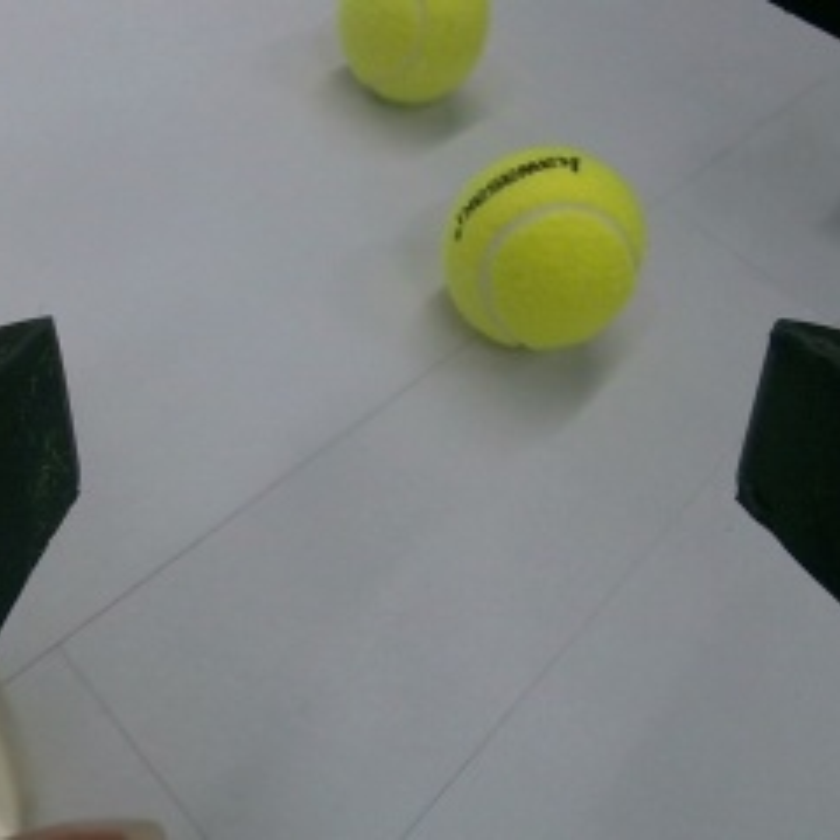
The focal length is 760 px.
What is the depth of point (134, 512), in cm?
21.5
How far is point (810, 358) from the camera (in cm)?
8.4
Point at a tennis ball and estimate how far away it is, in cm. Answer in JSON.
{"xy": [544, 236], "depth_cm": 22.9}
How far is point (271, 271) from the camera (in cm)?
27.7
